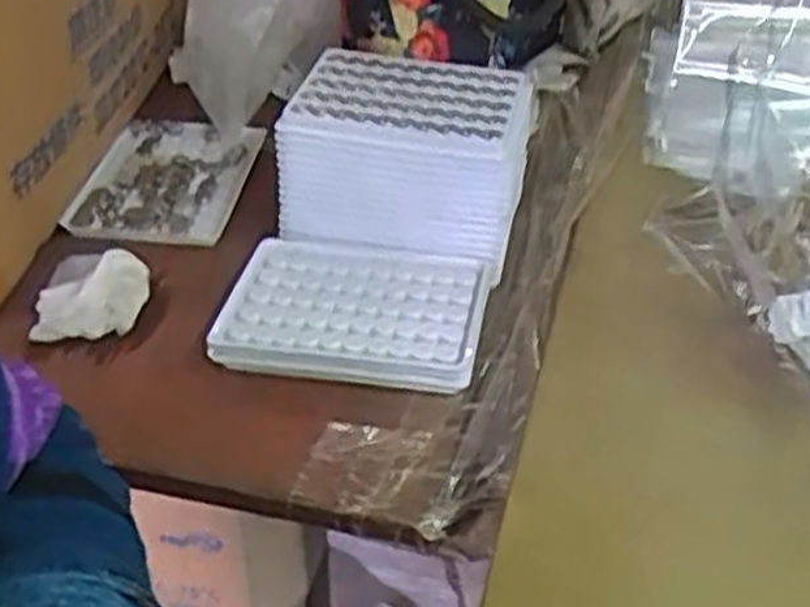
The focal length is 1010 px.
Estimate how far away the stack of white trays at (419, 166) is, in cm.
57.7
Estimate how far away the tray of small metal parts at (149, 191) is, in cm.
62.5
